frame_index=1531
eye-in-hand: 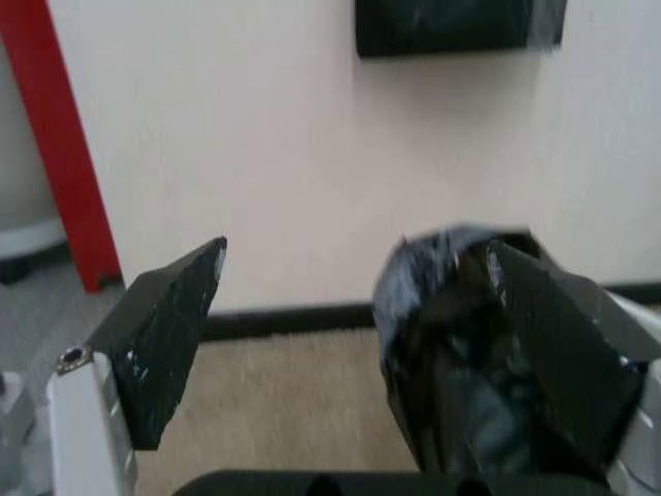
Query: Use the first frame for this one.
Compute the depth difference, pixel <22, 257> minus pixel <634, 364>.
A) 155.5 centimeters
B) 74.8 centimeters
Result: B
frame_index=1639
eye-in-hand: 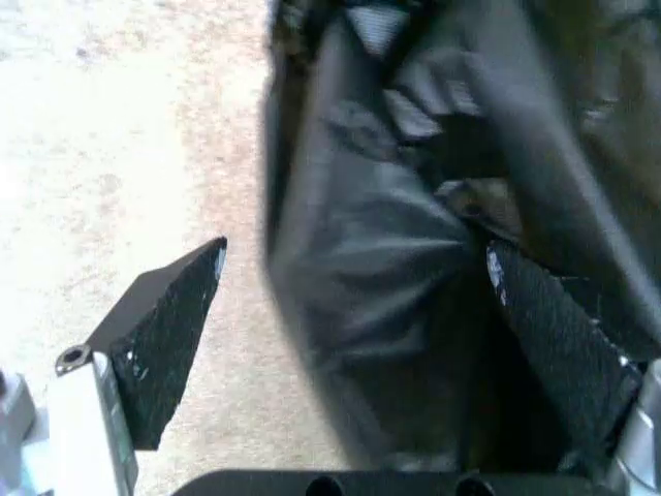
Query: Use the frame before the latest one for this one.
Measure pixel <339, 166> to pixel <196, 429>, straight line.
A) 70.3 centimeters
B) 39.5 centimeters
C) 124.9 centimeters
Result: B
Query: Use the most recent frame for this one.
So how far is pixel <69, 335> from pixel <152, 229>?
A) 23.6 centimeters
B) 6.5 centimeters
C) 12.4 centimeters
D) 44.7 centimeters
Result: C
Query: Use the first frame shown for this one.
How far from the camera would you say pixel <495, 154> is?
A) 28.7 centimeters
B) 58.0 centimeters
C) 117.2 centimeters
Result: B
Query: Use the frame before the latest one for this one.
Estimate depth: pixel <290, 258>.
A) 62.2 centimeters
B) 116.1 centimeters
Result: A
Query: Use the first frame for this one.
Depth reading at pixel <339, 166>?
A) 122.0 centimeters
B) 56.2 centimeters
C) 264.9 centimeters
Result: B
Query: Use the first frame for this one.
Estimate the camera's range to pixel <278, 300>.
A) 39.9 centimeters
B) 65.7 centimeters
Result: B
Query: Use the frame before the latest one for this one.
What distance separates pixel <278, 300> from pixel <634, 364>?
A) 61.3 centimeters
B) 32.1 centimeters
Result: A
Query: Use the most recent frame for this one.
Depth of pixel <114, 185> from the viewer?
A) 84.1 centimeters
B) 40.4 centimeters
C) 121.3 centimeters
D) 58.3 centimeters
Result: B
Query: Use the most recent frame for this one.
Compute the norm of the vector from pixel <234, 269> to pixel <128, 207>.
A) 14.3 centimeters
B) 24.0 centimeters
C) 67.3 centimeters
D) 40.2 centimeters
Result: A
